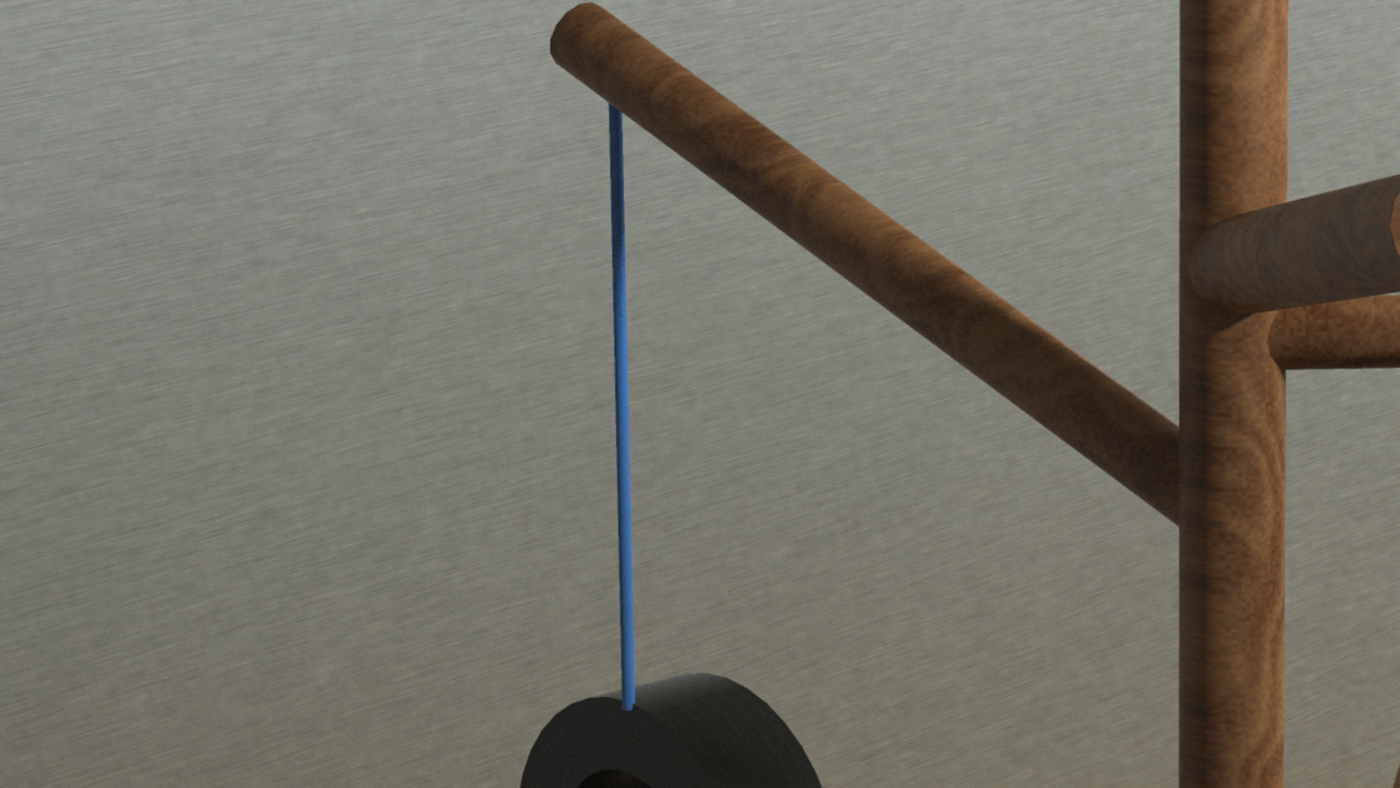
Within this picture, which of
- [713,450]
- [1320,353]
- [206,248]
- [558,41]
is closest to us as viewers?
[1320,353]

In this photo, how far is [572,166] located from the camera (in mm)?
1221

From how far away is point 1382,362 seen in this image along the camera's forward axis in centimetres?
69.6

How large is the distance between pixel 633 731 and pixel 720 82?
18.26 inches

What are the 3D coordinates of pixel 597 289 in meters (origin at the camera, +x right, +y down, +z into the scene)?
(-0.023, -0.024, 1.233)

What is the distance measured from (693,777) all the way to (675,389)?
0.46 meters

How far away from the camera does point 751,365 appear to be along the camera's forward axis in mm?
1279

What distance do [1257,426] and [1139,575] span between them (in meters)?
0.72

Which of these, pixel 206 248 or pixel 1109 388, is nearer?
pixel 1109 388

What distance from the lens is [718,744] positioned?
80.3 cm

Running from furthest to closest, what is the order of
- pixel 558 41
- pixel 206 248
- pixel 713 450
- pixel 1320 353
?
1. pixel 713 450
2. pixel 206 248
3. pixel 558 41
4. pixel 1320 353

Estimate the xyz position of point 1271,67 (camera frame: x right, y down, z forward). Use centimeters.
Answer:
(7.2, -4.1, 68.9)

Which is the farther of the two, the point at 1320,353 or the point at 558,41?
the point at 558,41

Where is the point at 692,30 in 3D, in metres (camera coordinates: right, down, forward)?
(-0.002, -0.083, 1.247)

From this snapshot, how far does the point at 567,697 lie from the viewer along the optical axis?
4.078 feet

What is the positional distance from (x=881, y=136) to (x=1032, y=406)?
58.4cm

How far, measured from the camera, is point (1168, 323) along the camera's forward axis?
1.41 metres

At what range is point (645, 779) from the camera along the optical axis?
0.81m

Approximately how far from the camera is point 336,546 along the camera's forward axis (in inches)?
46.32

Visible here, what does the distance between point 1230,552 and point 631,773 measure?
0.14 meters

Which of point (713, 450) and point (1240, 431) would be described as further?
point (713, 450)

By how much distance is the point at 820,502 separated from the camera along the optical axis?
130.7 cm
